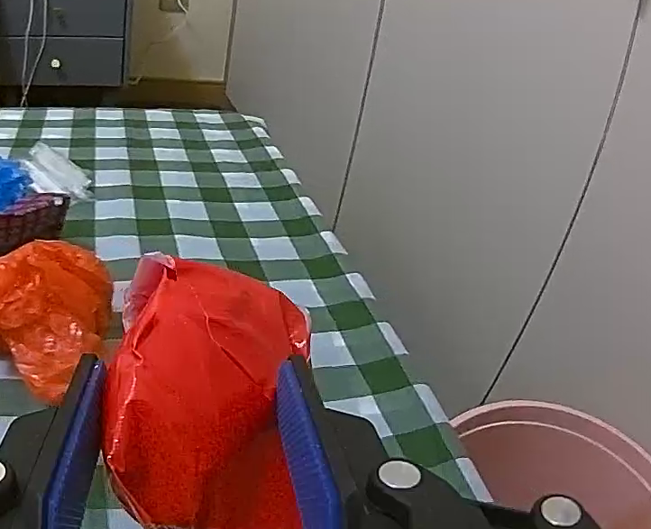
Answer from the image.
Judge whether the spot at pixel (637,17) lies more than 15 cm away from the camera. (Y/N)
Y
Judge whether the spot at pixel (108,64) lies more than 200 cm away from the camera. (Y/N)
N
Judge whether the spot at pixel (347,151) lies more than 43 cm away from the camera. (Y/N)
Y
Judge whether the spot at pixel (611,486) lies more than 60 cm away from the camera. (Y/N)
N
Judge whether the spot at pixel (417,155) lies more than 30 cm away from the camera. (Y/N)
Y
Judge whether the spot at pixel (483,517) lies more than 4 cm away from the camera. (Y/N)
Y
